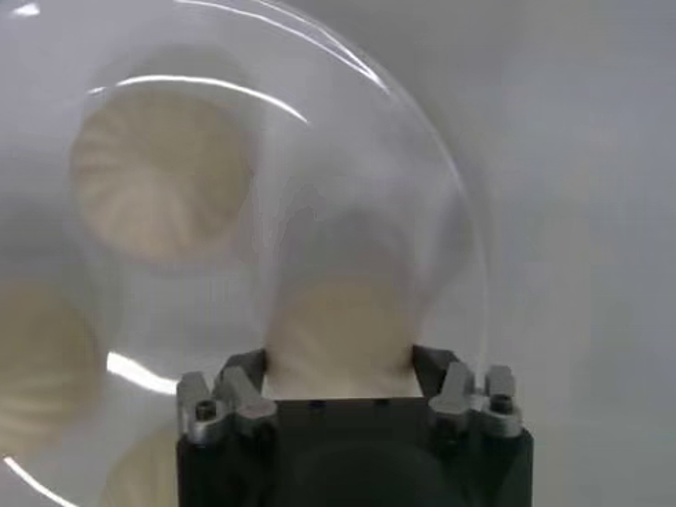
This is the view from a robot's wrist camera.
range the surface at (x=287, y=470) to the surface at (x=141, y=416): 137 millimetres
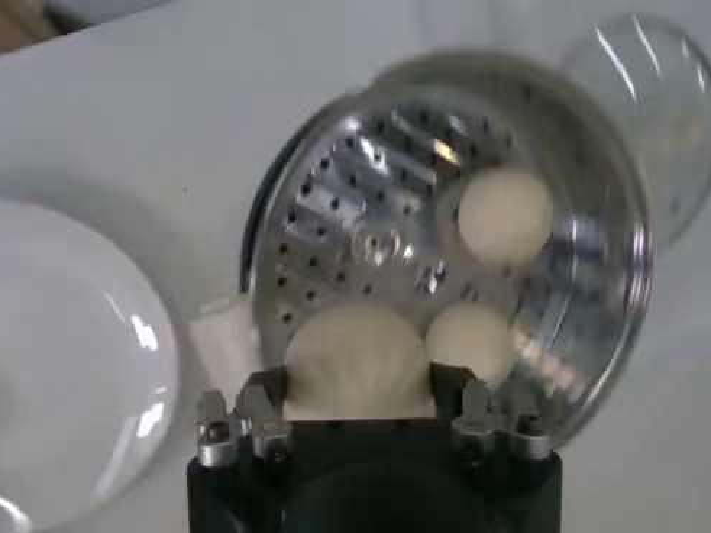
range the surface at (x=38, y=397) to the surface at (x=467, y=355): 406 millimetres
